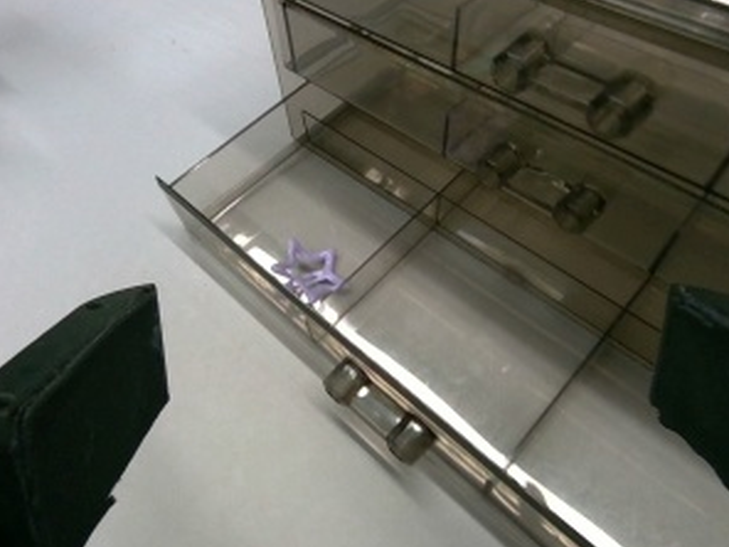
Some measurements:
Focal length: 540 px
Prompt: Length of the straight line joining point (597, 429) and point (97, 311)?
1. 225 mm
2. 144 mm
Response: 2. 144 mm

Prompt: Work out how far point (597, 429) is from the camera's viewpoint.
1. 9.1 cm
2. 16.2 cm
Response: 2. 16.2 cm

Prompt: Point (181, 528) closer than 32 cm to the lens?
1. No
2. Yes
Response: 2. Yes

